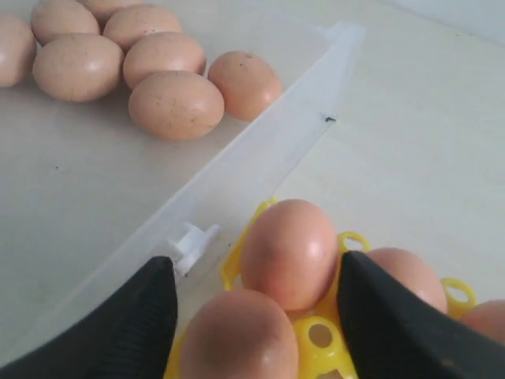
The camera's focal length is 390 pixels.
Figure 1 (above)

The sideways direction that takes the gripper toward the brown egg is left.
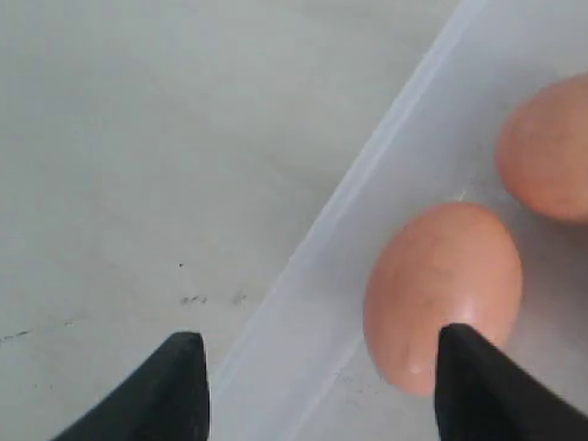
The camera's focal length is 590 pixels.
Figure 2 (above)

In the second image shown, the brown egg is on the right.
